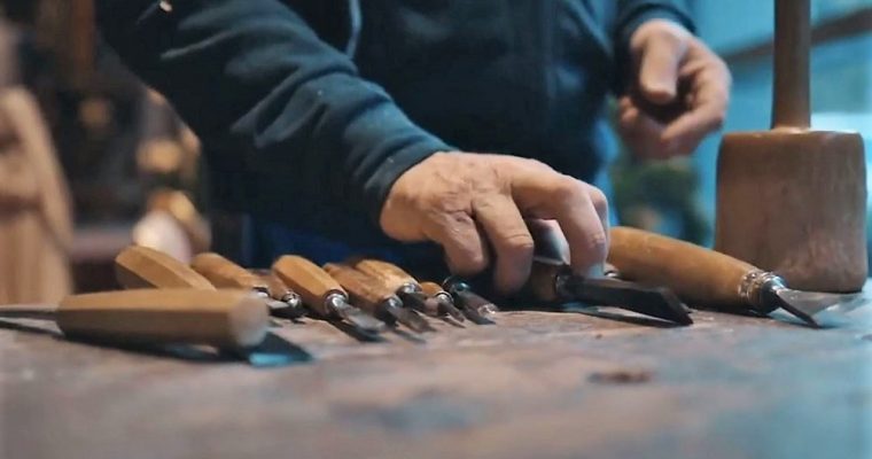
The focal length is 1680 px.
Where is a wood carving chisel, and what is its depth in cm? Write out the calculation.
Position in the image: (711, 275)
Edges: (610, 248), (856, 298)
Size in pixels = √((856 − 610)² + (298 − 248)²) = 251 px
Real size ≈ 15.8 cm
Depth = focal length × real size / size in pixels = 1680 × 15.8 / 251 = 105.8 cm
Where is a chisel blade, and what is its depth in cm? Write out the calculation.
Position in the image: (628, 297)
Edges: (563, 284), (692, 319)
Size in pixels = √((692 − 563)² + (319 − 284)²) = 134 px
Real size ≈ 7.9 cm
Depth = focal length × real size / size in pixels = 1680 × 7.9 / 134 = 99.0 cm
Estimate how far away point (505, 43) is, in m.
1.258
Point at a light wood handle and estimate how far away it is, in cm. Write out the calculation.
Position in the image: (168, 317)
Edges: (57, 314), (269, 319)
Size in pixels = √((269 − 57)² + (319 − 314)²) = 212 px
Real size ≈ 11.0 cm
Depth = focal length × real size / size in pixels = 1680 × 11.0 / 212 = 87.2 cm
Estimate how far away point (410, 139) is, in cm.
105.7
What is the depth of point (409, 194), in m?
1.034
